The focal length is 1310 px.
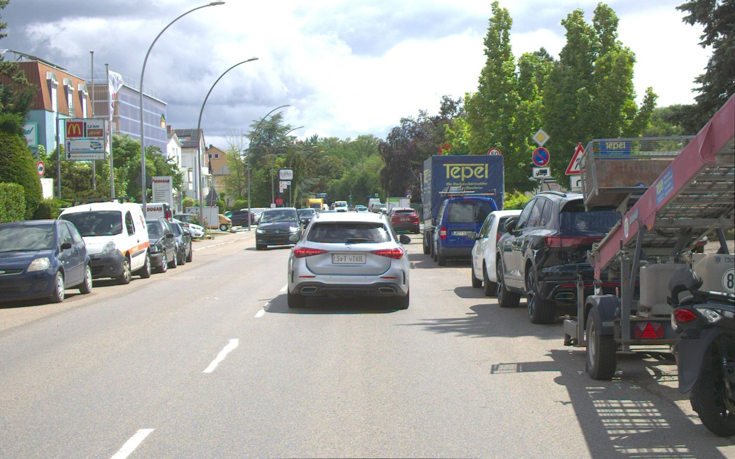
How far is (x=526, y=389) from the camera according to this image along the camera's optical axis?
36.7 ft

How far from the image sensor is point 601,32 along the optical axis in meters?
52.7

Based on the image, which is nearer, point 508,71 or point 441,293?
point 441,293

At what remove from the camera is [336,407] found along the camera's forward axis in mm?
10095

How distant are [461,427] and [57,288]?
1404cm

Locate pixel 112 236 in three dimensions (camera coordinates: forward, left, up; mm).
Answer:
(28181, 5423, -243)

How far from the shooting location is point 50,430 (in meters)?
9.14

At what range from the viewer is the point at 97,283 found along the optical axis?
24911 millimetres

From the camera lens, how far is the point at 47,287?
22.0 metres

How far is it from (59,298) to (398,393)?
47.5 feet

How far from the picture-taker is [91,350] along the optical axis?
14.1 m

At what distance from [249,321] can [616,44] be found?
1532 inches

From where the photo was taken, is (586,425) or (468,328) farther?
(468,328)

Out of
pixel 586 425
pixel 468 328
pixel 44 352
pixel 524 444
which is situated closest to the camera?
pixel 524 444

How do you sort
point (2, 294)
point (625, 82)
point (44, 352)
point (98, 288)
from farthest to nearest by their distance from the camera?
point (625, 82) → point (98, 288) → point (2, 294) → point (44, 352)

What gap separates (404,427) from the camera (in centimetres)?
920

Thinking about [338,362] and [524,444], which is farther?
[338,362]

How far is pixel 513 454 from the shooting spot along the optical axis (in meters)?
8.19

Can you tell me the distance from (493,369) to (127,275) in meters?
16.6

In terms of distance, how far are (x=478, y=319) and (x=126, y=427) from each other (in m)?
9.32

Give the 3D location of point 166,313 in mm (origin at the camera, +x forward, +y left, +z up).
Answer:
(18999, 2873, -1280)

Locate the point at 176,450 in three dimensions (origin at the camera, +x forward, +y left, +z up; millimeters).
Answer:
(8349, 1201, -1426)

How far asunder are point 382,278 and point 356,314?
34.3 inches
